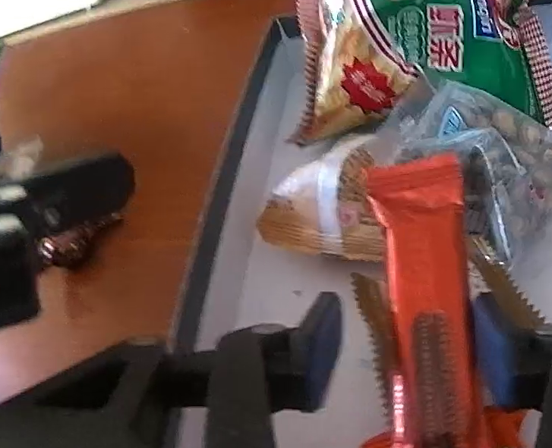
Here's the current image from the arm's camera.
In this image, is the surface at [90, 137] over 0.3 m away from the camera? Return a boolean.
True
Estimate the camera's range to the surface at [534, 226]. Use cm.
19.7 cm or so.
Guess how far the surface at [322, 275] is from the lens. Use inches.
The surface at [322, 275] sits about 9.1 in away.
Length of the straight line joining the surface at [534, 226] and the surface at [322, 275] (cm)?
Somewhere around 8.7 cm.
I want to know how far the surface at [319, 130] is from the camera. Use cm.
26.6 cm.
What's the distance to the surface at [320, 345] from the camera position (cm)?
Roughly 10.2 cm from the viewpoint.
